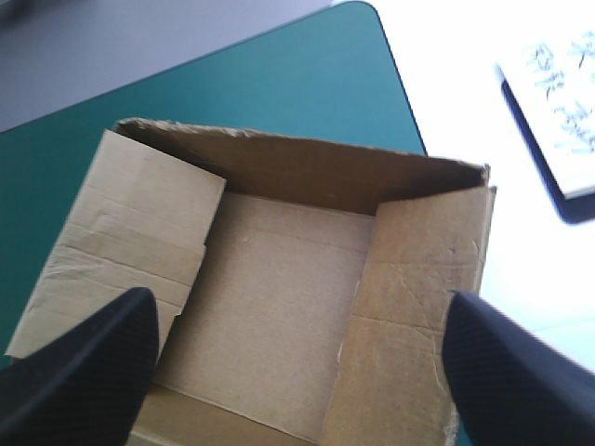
- Any idea how far the tray seen at (278,280) is from the spot at (326,288) (cm)?
= 4.4
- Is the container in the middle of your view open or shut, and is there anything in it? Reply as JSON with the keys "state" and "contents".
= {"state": "open", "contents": "empty"}
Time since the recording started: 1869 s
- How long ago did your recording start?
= 1869 seconds ago
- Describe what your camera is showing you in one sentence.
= An empty brown cardboard box sits on a green surface between two dark, blurry gripper fingers, with a white surface and a dark-edged object with black markings at the upper right.
- If I'm looking through this camera, how far away is the tray seen at (278,280) (cm)?
= 39.6
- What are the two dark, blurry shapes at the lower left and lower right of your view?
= They look like the fingers of your own gripper.
